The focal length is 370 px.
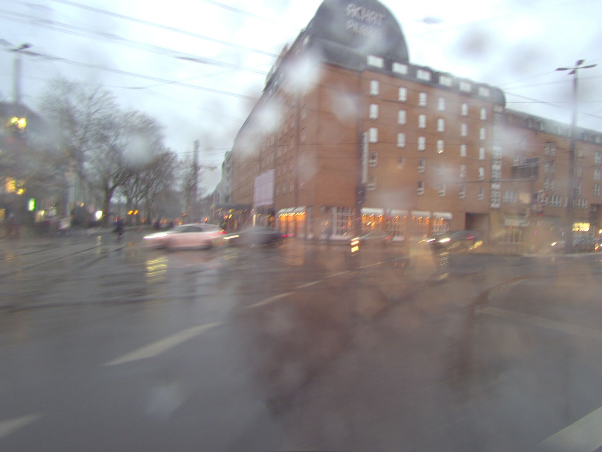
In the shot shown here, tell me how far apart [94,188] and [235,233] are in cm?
4751

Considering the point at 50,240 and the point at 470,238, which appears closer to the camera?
the point at 470,238

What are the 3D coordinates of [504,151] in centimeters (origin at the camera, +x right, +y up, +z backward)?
(3066, 1081, -5510)

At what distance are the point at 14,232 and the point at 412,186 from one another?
134 ft

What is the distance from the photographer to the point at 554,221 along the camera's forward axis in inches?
2380

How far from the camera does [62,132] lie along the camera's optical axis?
4043cm

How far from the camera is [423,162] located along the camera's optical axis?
4813 centimetres

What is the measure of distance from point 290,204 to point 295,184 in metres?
2.71

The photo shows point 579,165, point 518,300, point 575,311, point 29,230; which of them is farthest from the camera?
point 579,165

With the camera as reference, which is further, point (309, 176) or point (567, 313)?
point (309, 176)

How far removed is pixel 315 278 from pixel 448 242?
17834mm

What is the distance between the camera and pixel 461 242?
2444cm

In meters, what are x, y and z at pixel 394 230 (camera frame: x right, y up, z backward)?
(11.88, -0.51, -46.91)

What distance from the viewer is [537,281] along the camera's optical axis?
10472mm

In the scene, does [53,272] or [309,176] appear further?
[309,176]

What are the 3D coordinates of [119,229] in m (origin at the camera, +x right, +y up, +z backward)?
(-16.19, -0.26, -33.60)

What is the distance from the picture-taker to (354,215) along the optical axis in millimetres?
43749

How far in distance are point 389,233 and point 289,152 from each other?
1749 centimetres

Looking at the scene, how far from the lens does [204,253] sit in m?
21.6

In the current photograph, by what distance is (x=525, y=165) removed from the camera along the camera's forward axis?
89.7 ft

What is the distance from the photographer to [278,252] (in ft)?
55.0

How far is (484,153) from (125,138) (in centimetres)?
5275

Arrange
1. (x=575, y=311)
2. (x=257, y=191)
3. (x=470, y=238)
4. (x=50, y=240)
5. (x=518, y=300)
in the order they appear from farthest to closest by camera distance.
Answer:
(x=257, y=191) → (x=50, y=240) → (x=470, y=238) → (x=518, y=300) → (x=575, y=311)
